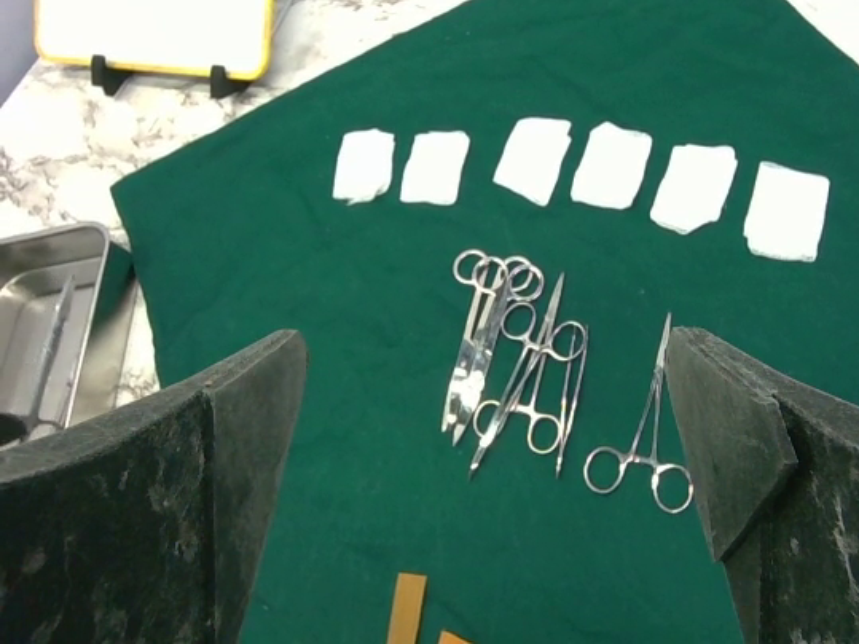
Query: Scanning sideways across the image, starting from which edge, right or left, would the tray seen at (80, 376) turn up later?
a: left
b: right
Result: b
Query: If the frame stays fixed, which way must the picture move to put the scissors seen at (628, 456) in the centre, right or left?
a: left
b: right
Result: a
Query: Should a planner that only sees the left half of the picture be able to grasp the tray seen at (80, 376)?
a: yes
b: no
Result: a
